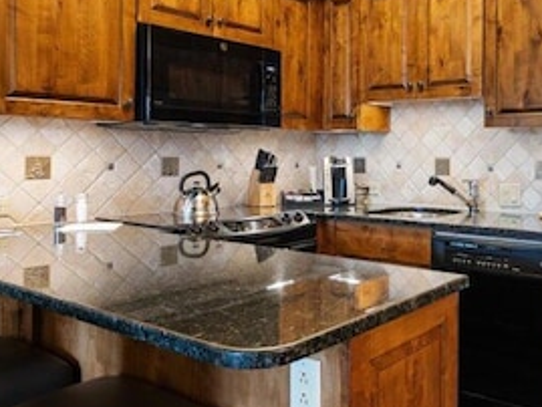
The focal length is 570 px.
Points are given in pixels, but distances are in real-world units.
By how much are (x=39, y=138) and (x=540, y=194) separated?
2318 millimetres

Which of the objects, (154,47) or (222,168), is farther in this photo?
(222,168)

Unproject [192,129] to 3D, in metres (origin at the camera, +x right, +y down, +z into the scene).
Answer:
(-0.37, -0.39, 3.08)

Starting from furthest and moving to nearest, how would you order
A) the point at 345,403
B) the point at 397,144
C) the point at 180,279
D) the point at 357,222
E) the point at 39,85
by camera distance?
the point at 397,144, the point at 357,222, the point at 39,85, the point at 180,279, the point at 345,403

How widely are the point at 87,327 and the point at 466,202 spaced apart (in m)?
1.95

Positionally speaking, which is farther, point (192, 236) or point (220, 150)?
point (220, 150)

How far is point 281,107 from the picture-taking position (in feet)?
10.0

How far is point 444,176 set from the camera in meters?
3.11

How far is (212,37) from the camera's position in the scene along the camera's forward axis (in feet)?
8.95

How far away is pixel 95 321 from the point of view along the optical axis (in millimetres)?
1175

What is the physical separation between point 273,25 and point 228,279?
1.97m

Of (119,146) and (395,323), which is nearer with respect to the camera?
(395,323)

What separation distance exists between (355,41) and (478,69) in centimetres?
82

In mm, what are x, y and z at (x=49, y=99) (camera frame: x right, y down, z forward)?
(-790, -396, 2341)

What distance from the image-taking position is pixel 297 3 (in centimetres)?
316

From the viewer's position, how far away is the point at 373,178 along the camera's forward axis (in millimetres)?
3492

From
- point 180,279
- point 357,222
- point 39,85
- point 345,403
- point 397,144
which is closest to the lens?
point 345,403

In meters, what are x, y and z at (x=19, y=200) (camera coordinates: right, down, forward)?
(-0.98, -0.03, 2.62)

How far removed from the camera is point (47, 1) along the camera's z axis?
2288 mm

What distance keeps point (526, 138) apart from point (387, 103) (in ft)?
2.69

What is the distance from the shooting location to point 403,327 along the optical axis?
119 centimetres

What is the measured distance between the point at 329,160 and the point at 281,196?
36 cm

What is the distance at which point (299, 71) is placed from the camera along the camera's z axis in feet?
10.4
